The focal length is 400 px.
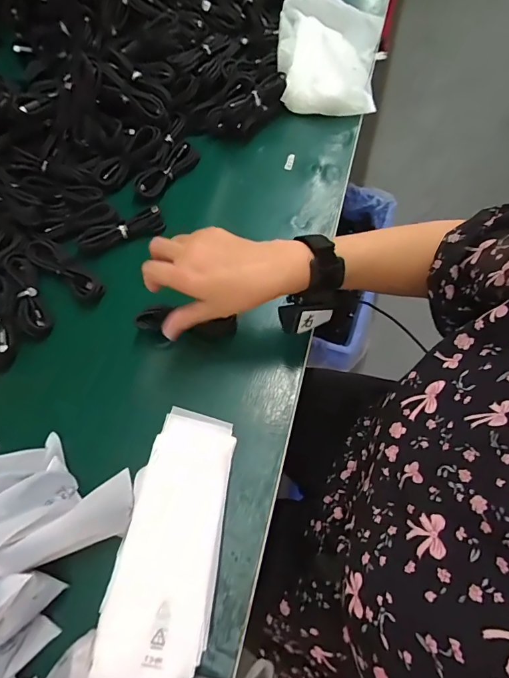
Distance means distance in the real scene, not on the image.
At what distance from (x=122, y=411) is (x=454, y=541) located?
41.2 centimetres

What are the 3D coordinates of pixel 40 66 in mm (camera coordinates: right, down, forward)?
(-336, -428, 631)

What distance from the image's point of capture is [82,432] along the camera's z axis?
0.50m

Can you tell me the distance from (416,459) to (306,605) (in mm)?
229

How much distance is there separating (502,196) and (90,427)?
2.06m

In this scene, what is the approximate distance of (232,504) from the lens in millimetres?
398

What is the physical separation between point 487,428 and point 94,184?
53.1 centimetres

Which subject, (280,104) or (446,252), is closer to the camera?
(446,252)

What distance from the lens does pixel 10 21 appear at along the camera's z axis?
2.103ft

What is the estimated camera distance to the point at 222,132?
56.6cm

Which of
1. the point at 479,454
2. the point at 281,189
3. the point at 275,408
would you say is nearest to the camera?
the point at 479,454

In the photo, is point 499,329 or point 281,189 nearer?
point 499,329

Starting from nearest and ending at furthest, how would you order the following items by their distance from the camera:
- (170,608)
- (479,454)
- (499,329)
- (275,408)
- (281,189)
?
(479,454)
(499,329)
(170,608)
(275,408)
(281,189)

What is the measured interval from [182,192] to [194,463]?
1.144 feet

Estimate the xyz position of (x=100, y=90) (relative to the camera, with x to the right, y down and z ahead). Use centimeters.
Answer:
(-20.2, -32.7, 52.6)

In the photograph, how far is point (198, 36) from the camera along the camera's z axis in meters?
0.61

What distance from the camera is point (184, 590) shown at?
1.170 ft

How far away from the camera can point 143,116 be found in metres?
0.55

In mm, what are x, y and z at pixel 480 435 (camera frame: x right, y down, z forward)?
(132, 57, 228)

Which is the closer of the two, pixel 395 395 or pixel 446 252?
pixel 395 395

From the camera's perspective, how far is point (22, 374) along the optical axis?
0.47 m

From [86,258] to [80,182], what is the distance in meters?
0.12

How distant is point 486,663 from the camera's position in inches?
6.91
